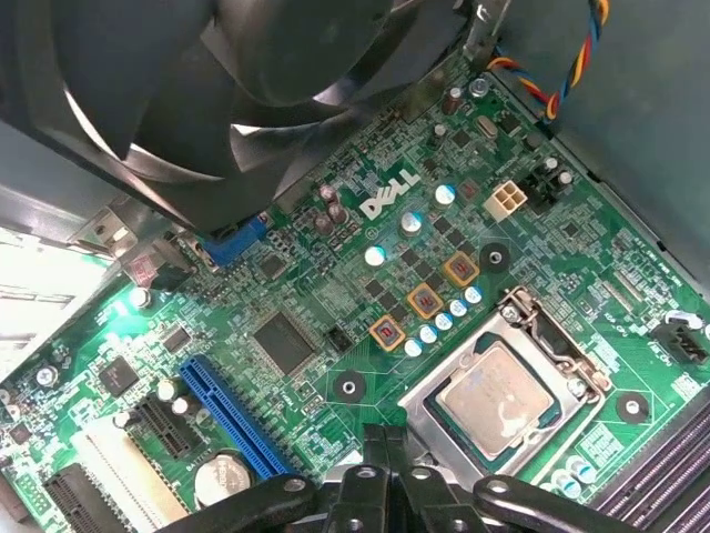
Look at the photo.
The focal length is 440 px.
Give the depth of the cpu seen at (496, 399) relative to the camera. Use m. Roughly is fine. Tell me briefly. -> The depth is 0.15 metres.
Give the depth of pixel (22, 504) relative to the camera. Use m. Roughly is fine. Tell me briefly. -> The depth is 0.16 metres.
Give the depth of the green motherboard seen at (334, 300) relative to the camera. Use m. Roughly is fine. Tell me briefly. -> The depth is 0.16 metres.
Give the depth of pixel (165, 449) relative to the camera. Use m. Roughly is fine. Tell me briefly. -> The depth is 0.15 metres.
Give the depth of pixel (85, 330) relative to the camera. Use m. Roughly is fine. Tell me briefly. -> The depth is 0.16 metres.
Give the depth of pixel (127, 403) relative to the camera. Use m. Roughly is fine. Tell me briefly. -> The depth is 0.16 metres.
